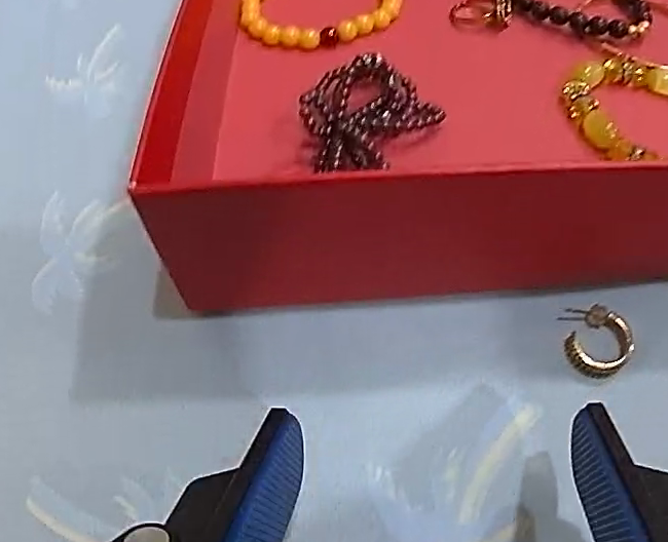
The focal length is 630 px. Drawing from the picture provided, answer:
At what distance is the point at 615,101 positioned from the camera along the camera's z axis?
0.198 m

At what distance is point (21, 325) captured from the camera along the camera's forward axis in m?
0.166

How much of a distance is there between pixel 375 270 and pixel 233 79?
104 mm

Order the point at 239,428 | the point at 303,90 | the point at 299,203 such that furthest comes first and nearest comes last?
the point at 303,90 → the point at 239,428 → the point at 299,203

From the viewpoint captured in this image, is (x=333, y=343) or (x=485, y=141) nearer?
(x=333, y=343)

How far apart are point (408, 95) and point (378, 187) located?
8.5cm

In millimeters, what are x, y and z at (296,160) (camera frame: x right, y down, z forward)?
(-12, -33, 189)

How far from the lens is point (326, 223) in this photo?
0.428 ft

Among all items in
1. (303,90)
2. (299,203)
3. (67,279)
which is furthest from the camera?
(303,90)

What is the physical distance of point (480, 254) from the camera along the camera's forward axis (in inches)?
5.59

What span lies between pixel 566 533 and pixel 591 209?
0.239 feet

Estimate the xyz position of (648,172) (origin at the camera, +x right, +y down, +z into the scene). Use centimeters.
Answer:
(6.4, -2.0, 11.7)

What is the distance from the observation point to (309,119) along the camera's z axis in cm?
18.8

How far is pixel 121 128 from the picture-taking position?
20.7 cm

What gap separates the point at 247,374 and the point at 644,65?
0.581 ft

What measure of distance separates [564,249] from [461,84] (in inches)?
3.48

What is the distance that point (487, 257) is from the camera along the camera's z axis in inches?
5.63

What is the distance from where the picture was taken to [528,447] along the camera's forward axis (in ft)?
0.452

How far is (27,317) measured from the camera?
0.547ft

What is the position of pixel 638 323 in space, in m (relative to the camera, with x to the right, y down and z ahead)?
(0.079, 0.014, 0.152)

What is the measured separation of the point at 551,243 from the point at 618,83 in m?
0.102

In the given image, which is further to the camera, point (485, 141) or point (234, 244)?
point (485, 141)

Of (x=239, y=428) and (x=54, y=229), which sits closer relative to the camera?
(x=239, y=428)
